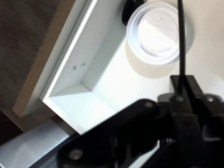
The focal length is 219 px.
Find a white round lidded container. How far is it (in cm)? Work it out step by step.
Position in the image: (156, 32)
Edges: (150, 2), (154, 64)
Apparent size = √((154 − 150)² + (64 − 2)²) = 62 px
Real size ≈ 9.2 cm
Depth = focal length × real size / apparent size = 219 × 9.2 / 62 = 32.5 cm
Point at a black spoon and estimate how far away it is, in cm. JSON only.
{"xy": [134, 5], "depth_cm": 33.4}
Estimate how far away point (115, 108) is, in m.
0.392
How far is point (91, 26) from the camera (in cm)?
30.3
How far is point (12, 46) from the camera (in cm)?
149.1
